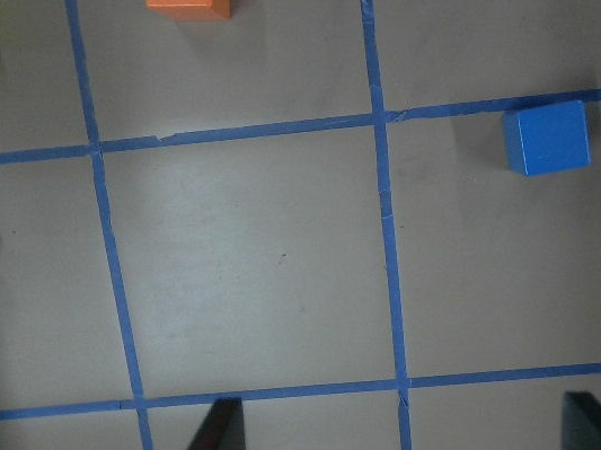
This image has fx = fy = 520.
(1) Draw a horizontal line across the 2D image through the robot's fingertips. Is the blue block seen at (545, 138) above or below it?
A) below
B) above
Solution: B
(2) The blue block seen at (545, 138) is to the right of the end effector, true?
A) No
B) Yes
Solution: B
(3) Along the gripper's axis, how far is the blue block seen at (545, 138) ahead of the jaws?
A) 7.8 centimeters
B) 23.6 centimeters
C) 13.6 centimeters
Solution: B
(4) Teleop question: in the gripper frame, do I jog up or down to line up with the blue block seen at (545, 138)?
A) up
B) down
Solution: A
